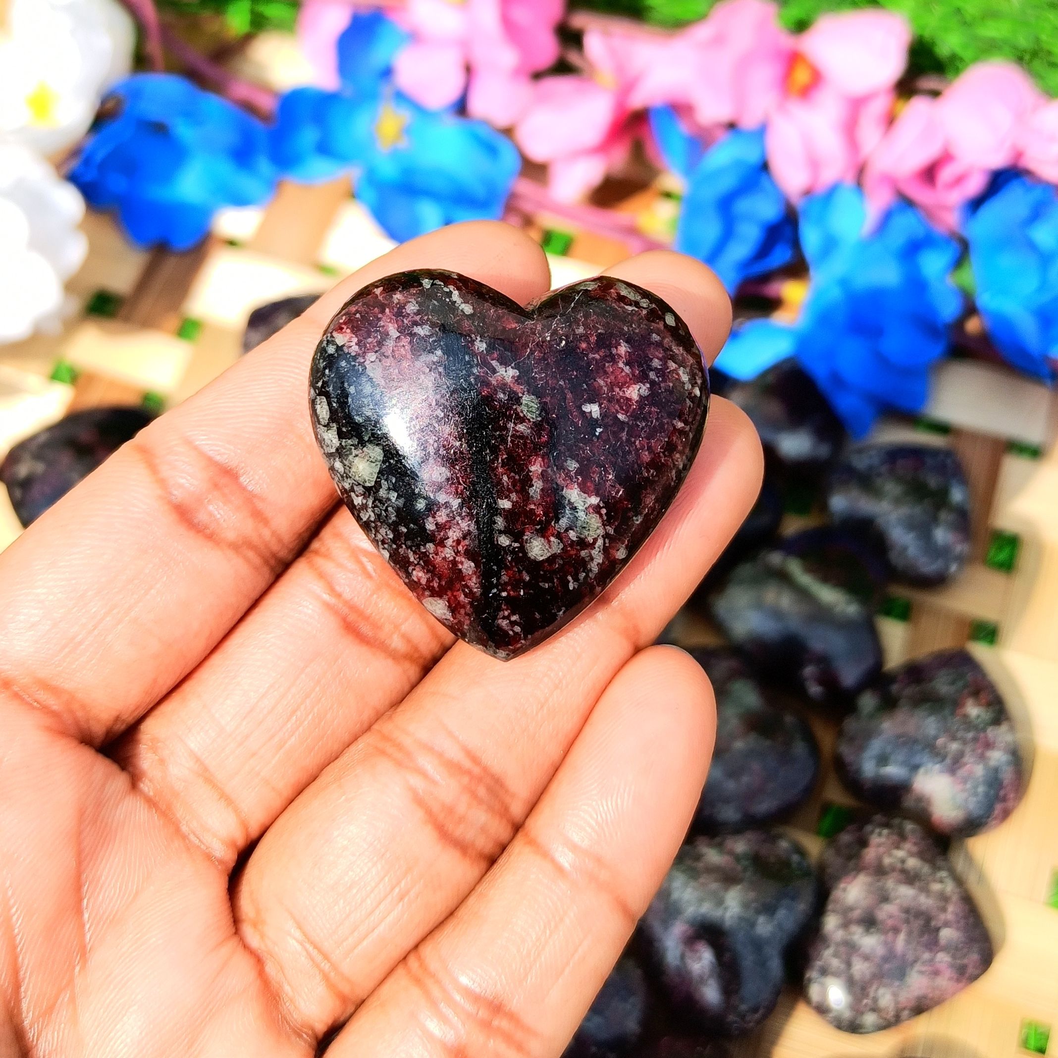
Q1. distance from camera to the blue artificial flower at (861,310)?
[A] 7.0 centimetres [B] 27.9 centimetres [C] 14.0 centimetres [D] 3.5 centimetres
A1. [B] 27.9 centimetres

Q2. How wide does the blue artificial flower at (861,310) measure?
[A] 2.2 centimetres [B] 3.5 centimetres
A2. [B] 3.5 centimetres

Q3. the blurred purple stone at (891,928) how wide
[A] 3.2 centimetres [B] 9.6 centimetres [C] 6.6 centimetres [D] 4.6 centimetres
A3. [A] 3.2 centimetres

